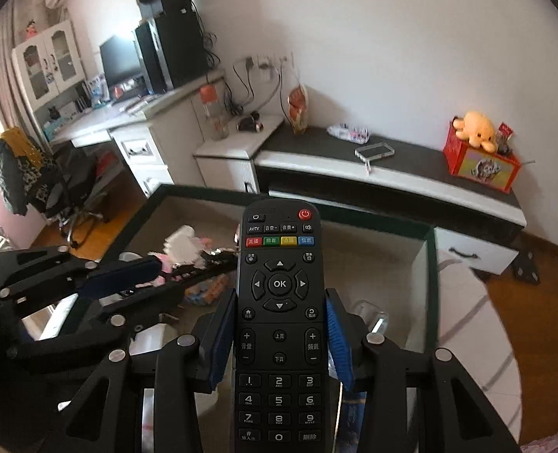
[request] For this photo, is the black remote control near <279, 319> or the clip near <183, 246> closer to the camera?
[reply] black remote control
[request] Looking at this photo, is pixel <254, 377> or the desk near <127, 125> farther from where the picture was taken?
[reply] desk near <127, 125>
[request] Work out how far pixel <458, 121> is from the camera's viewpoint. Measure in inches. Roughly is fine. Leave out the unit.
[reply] 26
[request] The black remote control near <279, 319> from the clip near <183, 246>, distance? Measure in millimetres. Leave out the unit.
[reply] 108
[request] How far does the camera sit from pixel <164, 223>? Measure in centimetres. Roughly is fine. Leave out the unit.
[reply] 25
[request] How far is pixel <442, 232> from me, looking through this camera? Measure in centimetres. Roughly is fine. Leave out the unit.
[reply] 75
